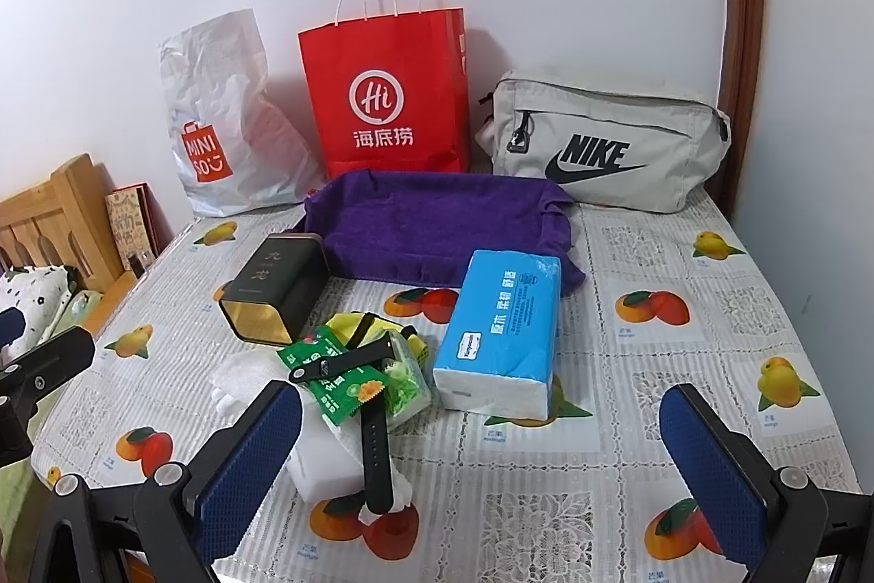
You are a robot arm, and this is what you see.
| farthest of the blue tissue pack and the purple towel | The purple towel. |
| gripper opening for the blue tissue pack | 9 cm. |
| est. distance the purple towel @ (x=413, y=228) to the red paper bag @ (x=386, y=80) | 22 cm. |
